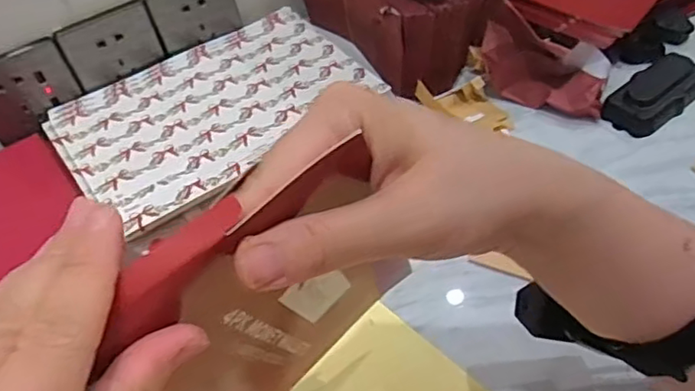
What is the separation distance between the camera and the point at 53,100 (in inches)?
22.89

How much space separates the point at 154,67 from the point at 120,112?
68mm

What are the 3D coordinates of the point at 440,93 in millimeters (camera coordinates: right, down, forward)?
(91, -99, 582)

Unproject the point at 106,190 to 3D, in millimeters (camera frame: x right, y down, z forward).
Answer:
(-194, -4, 503)

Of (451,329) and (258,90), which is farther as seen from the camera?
(258,90)

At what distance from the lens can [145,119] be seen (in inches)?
21.95

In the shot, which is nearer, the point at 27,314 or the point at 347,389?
the point at 27,314

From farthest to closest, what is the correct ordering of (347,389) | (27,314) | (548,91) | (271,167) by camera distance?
(548,91), (347,389), (271,167), (27,314)

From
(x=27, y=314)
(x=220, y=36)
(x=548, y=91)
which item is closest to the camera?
(x=27, y=314)

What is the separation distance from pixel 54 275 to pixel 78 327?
0.021m

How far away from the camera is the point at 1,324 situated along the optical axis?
0.554 feet

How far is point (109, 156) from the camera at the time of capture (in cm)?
53.0

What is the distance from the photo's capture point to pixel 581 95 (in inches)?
21.01

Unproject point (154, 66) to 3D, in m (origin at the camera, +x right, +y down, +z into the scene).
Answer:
(-0.190, -0.129, 0.612)

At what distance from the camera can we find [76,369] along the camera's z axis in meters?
0.164

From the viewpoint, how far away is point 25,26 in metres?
0.538

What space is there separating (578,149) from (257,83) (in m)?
0.299

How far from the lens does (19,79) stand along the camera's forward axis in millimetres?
558

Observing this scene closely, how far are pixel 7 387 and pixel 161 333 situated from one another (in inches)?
1.75

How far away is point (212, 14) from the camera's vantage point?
621 mm

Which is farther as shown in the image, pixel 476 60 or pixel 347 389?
pixel 476 60

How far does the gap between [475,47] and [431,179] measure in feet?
1.355

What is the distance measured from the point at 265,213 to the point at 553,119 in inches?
16.15
